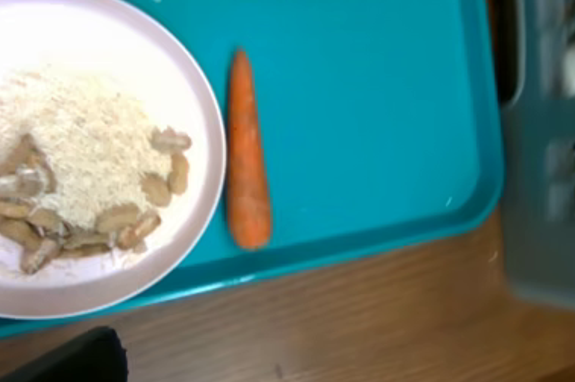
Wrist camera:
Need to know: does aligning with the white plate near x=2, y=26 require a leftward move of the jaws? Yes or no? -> yes
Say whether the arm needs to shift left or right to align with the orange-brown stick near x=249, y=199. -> Left!
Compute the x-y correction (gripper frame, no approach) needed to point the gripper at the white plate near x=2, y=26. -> The sideways and vertical offset from the gripper's axis to the white plate near x=2, y=26 is 19.5 cm left and 3.0 cm up.
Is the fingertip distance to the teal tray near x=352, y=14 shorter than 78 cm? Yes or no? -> yes
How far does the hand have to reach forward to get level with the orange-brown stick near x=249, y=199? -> The orange-brown stick near x=249, y=199: 20.5 cm.
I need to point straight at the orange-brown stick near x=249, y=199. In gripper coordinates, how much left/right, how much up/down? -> The gripper should go 6.8 cm left and 7.6 cm down.
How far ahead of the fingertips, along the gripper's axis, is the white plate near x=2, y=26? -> The white plate near x=2, y=26: 20.7 cm.
